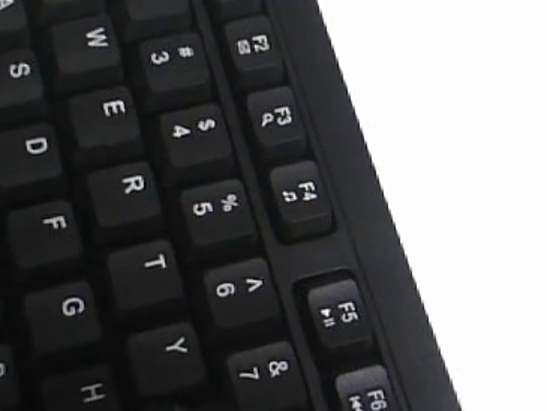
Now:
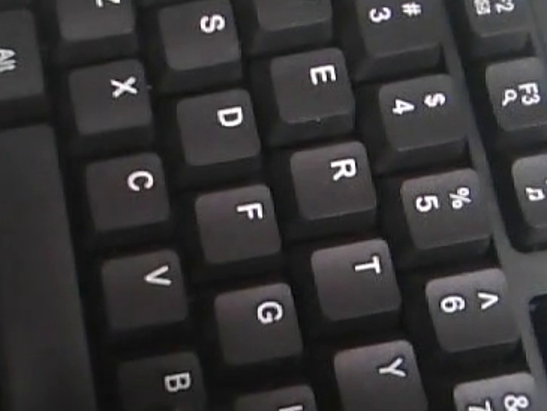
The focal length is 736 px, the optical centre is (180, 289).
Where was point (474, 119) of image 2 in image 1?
[241, 136]
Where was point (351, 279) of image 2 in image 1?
[141, 274]
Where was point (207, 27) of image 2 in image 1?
[15, 73]
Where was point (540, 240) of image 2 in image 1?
[298, 234]
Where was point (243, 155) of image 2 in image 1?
[47, 176]
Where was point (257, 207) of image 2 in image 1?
[60, 219]
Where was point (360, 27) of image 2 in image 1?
[144, 68]
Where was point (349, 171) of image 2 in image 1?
[138, 186]
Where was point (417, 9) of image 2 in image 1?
[190, 52]
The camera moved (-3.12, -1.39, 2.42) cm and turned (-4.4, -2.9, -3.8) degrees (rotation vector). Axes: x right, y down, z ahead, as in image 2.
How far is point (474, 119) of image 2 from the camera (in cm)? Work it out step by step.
Same point in image 1: (241, 136)
Lens distortion: small
Corrected for the turn = (241, 136) rotated by (4.4, 2.9, 3.8) degrees = (292, 81)
Disparity in x = 292 - 474 = -182 px
Pixels from centre = 292 - 180 = 112 px
Depth = (focal length * move right - pixels from centre * move ahead) / disparity = (736 * (-3.12) - 112 * 2.42) / (-182) = (-2296.32 - 271.04) / (-182) = -2567.36 / (-182) = 14.1 cm
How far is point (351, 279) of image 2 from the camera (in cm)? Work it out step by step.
Same point in image 1: (141, 274)
Lens distortion: small
Corrected for the turn = (141, 274) rotated by (4.4, 2.9, 3.8) degrees = (181, 216)
Disparity in x = 181 - 351 = -170 px
Pixels from centre = 181 - 180 = 1 px
Depth = (focal length * move right - pixels from centre * move ahead) / disparity = (736 * (-3.12) - 1 * 2.42) / (-170) = (-2296.32 - 2.42) / (-170) = -2298.74 / (-170) = 13.5 cm
